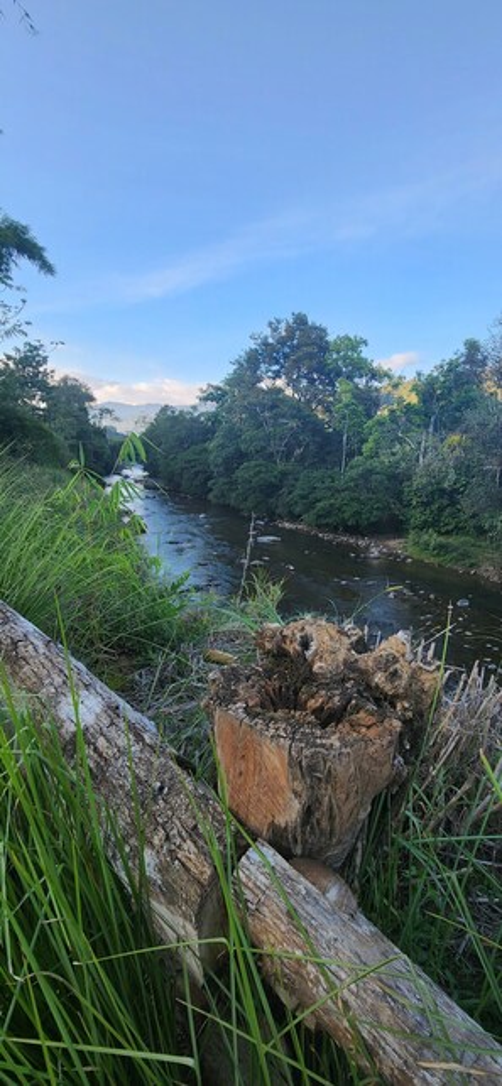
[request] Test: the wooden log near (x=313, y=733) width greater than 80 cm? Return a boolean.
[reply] false
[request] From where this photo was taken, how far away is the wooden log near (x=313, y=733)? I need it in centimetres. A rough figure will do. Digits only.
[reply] 101
